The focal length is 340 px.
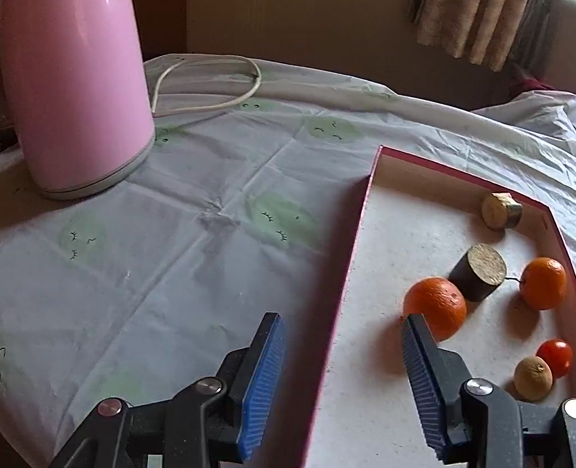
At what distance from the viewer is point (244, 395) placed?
3.03 inches

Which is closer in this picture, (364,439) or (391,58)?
(364,439)

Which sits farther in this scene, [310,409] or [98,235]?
[98,235]

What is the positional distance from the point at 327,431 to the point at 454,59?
1.251m

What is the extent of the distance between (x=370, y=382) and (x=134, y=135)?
0.273 m

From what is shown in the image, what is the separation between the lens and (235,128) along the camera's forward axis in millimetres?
346

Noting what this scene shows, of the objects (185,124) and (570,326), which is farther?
(185,124)

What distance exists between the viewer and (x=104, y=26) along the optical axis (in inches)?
7.97

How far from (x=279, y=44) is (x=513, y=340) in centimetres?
141.4

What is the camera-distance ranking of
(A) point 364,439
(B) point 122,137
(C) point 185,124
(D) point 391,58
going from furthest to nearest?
(D) point 391,58 → (C) point 185,124 → (B) point 122,137 → (A) point 364,439

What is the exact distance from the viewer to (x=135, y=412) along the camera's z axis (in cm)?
7.4

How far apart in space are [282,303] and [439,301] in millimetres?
93

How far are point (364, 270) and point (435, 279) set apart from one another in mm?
55

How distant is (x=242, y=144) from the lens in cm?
32.7

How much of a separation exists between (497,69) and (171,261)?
1088 mm

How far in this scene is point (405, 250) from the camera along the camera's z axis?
0.241m

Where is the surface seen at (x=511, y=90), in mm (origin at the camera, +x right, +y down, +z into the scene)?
(616, -412, 748)

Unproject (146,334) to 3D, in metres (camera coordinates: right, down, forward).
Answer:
(-0.087, 0.060, 0.188)

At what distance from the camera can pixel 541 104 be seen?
0.596 m

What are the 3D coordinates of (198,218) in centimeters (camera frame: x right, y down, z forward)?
(-6.9, -1.2, 25.6)

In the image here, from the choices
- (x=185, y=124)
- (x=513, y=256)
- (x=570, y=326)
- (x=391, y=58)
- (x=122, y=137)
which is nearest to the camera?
(x=570, y=326)

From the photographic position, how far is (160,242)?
9.38 inches

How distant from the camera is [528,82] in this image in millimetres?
697
